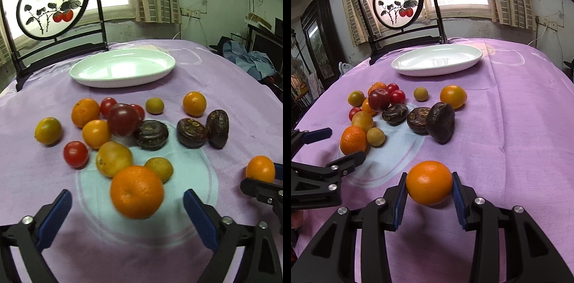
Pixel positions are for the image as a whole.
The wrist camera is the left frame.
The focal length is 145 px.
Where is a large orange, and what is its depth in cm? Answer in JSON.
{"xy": [137, 192], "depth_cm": 10.3}
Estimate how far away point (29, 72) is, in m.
0.40
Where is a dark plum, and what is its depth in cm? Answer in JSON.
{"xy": [122, 119], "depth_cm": 14.4}
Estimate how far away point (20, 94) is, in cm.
32.4
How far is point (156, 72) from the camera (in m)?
0.23
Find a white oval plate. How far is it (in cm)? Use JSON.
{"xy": [122, 68], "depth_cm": 32.6}
